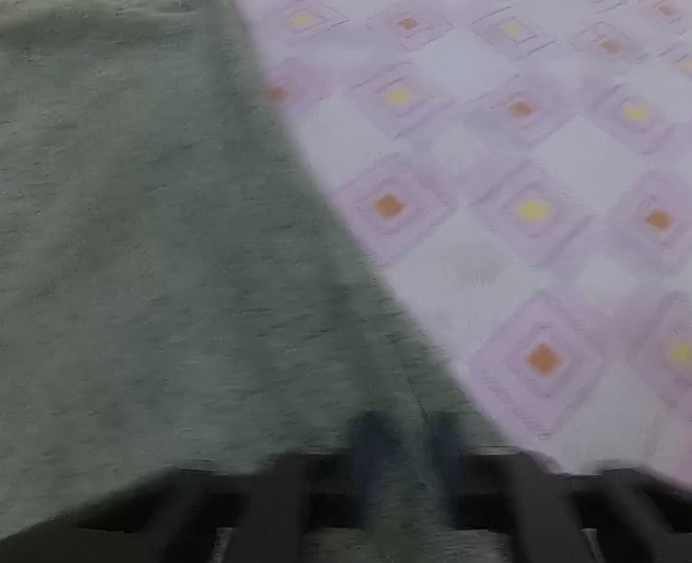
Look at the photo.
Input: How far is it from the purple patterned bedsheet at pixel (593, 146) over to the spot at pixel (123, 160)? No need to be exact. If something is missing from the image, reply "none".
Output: The purple patterned bedsheet at pixel (593, 146) and the spot at pixel (123, 160) sit about 8 inches from each other.
